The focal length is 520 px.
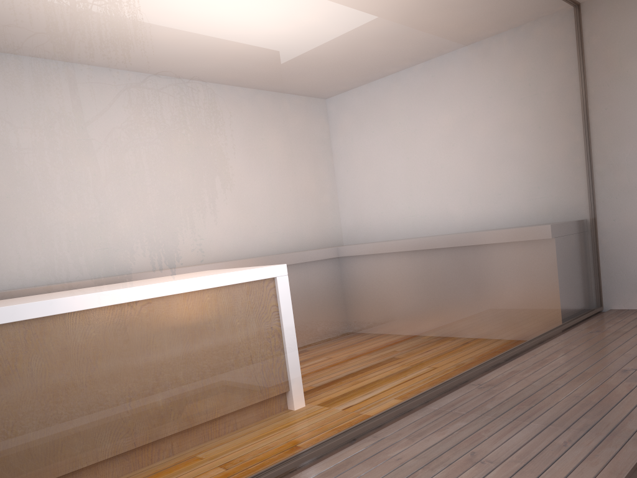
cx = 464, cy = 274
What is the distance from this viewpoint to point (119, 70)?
5.11ft

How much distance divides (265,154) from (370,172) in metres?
0.52

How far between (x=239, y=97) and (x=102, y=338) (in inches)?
36.0

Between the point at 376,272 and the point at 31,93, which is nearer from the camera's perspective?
the point at 31,93

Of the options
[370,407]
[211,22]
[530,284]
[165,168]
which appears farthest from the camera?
[530,284]

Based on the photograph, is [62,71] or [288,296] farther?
[288,296]

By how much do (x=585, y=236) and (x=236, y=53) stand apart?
2922 millimetres

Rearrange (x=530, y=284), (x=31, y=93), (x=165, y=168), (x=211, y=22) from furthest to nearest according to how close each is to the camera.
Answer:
(x=530, y=284) → (x=211, y=22) → (x=165, y=168) → (x=31, y=93)

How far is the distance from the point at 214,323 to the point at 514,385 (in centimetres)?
147

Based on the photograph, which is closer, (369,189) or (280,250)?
(280,250)

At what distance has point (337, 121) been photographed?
2.20 meters

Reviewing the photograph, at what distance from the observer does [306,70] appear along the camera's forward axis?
2.09 m

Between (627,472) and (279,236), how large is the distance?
1.49 m

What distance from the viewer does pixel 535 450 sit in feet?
6.19

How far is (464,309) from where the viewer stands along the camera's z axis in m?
2.87

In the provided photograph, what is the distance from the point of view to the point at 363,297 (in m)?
2.30

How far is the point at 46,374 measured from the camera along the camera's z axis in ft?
4.61

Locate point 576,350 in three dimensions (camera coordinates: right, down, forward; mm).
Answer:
(686, 460, 3184)

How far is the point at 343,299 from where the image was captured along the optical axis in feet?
7.25

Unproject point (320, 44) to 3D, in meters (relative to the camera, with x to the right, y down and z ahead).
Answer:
(-0.61, -0.94, 2.14)

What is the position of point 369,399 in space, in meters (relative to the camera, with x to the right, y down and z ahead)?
(-0.42, 0.55, 2.31)

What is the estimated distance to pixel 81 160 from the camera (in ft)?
4.85

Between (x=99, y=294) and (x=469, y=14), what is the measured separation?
236 cm
